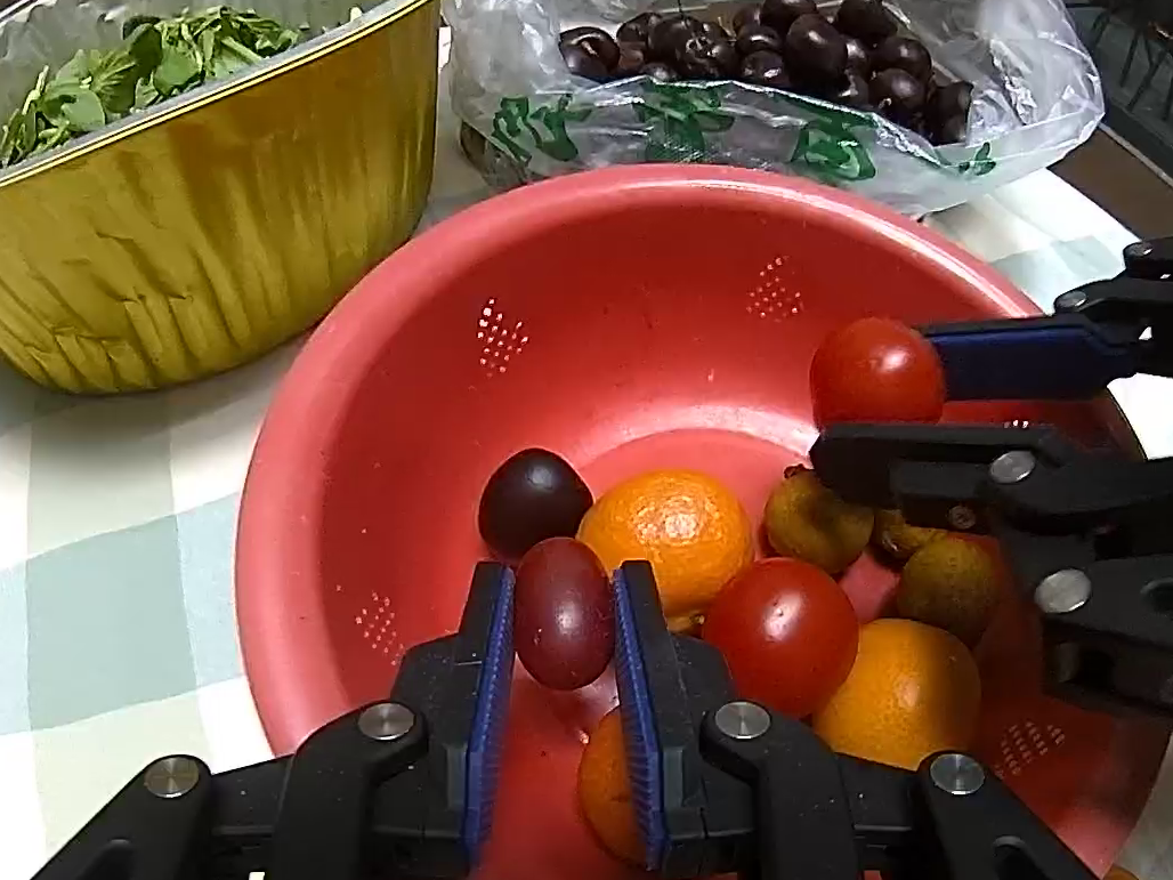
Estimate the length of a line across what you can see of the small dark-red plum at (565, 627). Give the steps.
True size ≈ 2.7 cm
Opposite edges: (565, 538), (565, 691)
Size in the image = 691 − 538 = 153 px
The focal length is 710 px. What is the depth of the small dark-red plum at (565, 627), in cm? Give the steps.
Depth = focal length × true size / size in the image = 710 × 2.7 / 153 = 12.5 cm
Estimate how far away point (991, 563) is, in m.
0.142
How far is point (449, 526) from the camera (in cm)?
16.3
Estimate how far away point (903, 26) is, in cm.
27.8
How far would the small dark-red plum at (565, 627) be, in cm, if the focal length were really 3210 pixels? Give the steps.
Depth = focal length × true size / size in the image = 3210 × 2.7 / 153 = 56.6 cm
